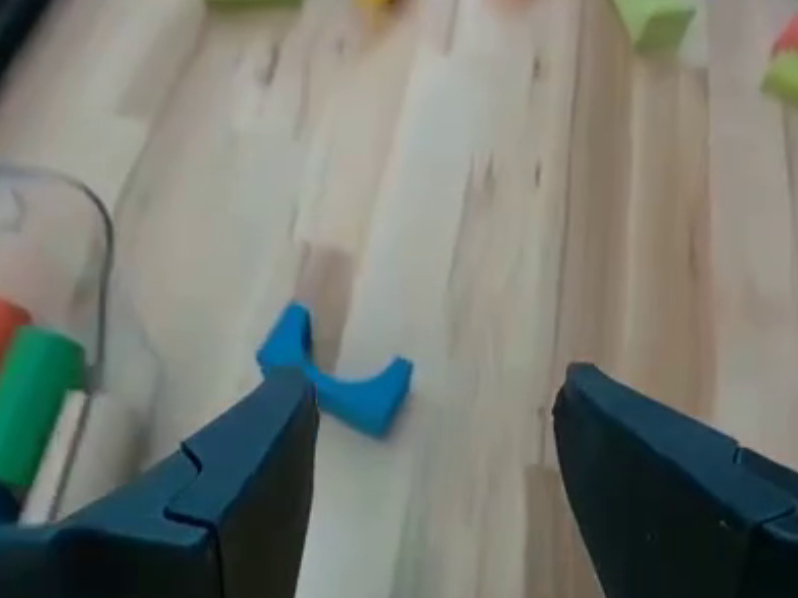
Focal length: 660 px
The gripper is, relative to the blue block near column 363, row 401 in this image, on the right.
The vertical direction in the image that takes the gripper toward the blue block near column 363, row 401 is down.
